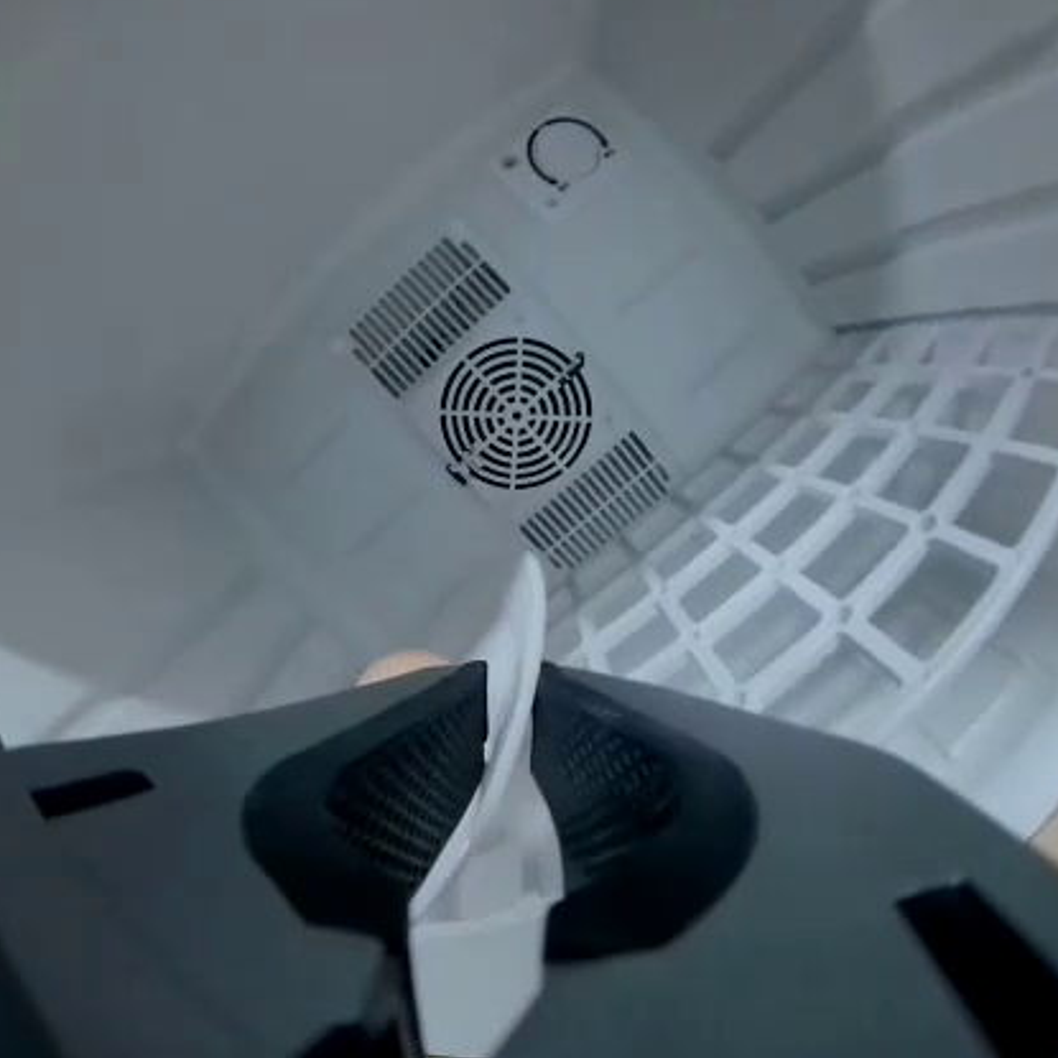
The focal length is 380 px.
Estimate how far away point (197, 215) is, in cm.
10.2
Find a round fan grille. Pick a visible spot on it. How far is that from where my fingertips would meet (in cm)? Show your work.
Where the fingertips would meet: at (488, 660), depth ≈ 10.7 cm
Round fan grille: at (513, 411), depth ≈ 20.4 cm
Forward = object depth − fingertip depth = 20.4 − 10.7 = 9.7 cm
Right of the fingertips ≈ 0.8 cm
Down from the fingertips ≈ -8.9 cm
Distance = √(forward² + right² + down²) = √(9.7² + 0.8² + (-8.9)²) = 13.2 cm
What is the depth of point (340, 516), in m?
0.22
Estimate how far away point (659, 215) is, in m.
0.18
